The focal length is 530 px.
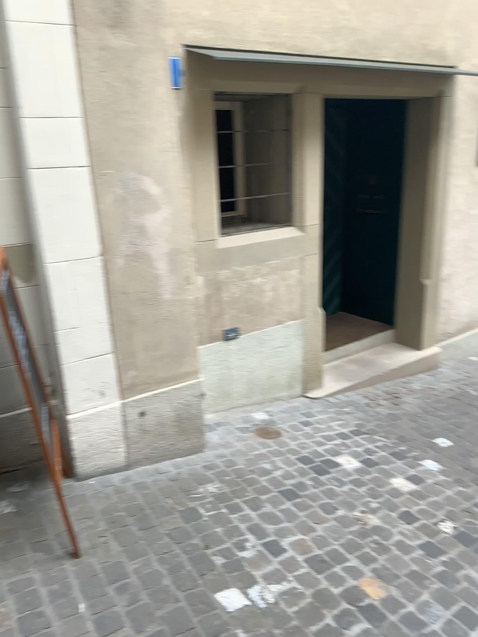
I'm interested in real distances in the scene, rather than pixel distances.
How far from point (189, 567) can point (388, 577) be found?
0.81 meters

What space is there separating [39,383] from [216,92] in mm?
2045

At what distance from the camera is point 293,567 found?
2.17 m

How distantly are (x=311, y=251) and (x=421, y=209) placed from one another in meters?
1.44

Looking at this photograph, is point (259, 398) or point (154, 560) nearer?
point (154, 560)

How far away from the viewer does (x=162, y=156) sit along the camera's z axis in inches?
98.4

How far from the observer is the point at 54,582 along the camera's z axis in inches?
77.6

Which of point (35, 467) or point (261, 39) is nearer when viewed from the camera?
point (35, 467)

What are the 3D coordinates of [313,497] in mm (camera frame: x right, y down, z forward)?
(380, 935, 2658)

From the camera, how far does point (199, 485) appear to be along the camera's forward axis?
8.77ft

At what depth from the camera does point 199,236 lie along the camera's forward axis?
3.09 metres

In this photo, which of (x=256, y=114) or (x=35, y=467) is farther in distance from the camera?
(x=256, y=114)

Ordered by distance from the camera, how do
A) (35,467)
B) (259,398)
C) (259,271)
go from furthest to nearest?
(259,398) → (259,271) → (35,467)

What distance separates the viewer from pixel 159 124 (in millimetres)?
2467

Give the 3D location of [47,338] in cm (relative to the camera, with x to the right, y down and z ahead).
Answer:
(-94, 13, 262)

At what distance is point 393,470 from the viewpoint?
3.00 meters

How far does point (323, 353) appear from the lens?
4453 mm

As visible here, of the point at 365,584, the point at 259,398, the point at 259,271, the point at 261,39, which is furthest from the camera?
the point at 259,398

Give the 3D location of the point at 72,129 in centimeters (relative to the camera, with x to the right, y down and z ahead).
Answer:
(-71, -78, 226)

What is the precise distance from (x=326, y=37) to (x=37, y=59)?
75.2 inches

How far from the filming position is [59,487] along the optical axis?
8.28 feet

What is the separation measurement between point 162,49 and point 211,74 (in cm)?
61

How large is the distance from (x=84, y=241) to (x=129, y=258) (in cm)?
23
